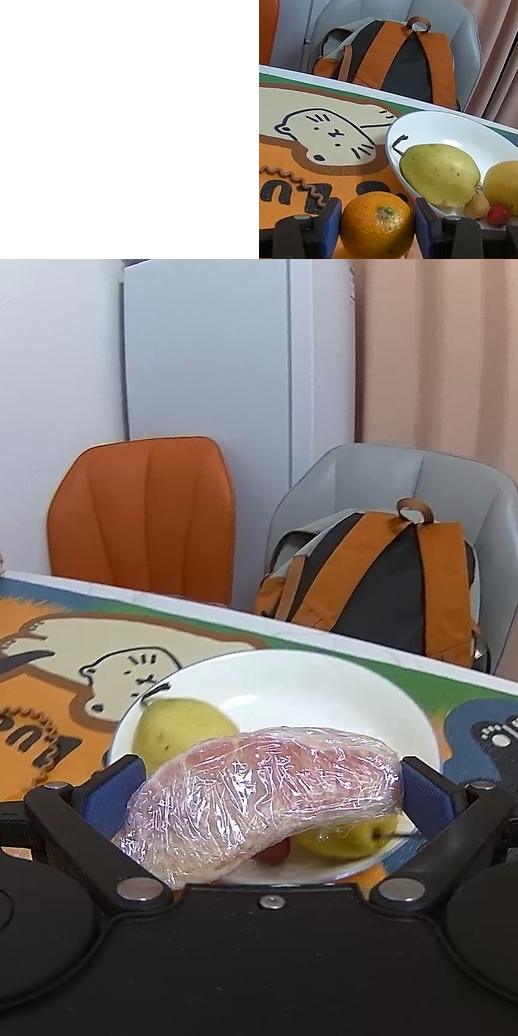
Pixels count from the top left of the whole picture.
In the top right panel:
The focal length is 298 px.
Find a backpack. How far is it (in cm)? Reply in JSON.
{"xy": [394, 55], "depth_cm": 71.4}
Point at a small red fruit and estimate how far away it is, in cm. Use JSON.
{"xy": [498, 214], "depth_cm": 27.9}
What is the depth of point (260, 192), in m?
0.26
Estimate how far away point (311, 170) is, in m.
0.30
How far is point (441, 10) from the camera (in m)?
0.80
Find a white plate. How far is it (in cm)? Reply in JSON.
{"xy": [446, 127], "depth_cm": 39.4}
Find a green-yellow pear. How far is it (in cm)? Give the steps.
Position in the image: (438, 173)
Opposite edges: (407, 149), (472, 195)
Size in the image = √((472 − 407)² + (195 − 149)²) = 80 px
Actual size ≈ 7.8 cm
Distance = focal length × actual size / size in the image = 298 × 7.8 / 80 = 29.1 cm
